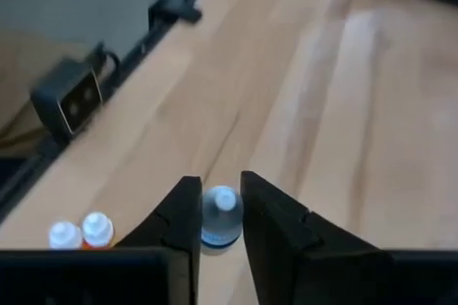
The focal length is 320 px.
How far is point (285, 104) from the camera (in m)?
0.308
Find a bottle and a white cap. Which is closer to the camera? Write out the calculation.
Bottle: pixel (221, 226), depth: about 9.6 cm
White cap: pixel (96, 227), depth: about 18.1 cm
Compare the depths: 9.6 < 18.1
Closer: bottle
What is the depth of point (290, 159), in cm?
27.0
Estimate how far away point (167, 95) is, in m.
0.302
